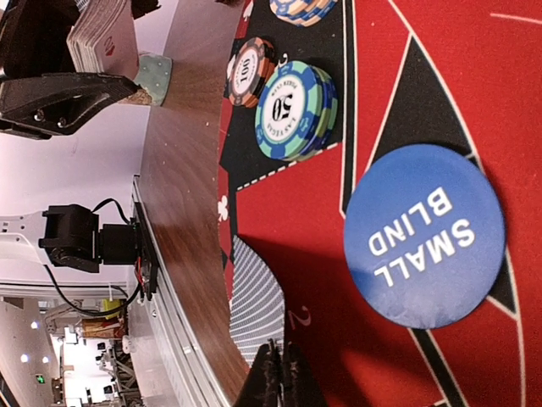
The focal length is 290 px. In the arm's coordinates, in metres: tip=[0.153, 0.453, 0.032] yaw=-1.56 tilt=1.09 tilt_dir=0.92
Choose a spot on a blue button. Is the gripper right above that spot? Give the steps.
Blue button: at (426, 241)
Where the gripper would land: (313, 346)
Gap right in the image ~ 0.048 m
Gap up in the image ~ 0.039 m
Image right, in the arm's axes = (cos(yaw), sin(yaw)) = (cos(-1.56), sin(-1.56)) = (0.011, -1.000)
Image up, in the arm's axes = (-sin(yaw), cos(yaw)) = (1.000, 0.011)
Move = gap right * image right + gap up * image up = 0.048 * (0.011, -1.000) + 0.039 * (1.000, 0.011) = (0.040, -0.048) m
Goal = tip + move = (0.153, 0.453) + (0.040, -0.048) = (0.193, 0.405) m
Length of the move = sqrt(0.040**2 + (-0.048)**2) = 0.062 m
Lined up (within 0.02 m)? 0.062 >= 0.02, so no
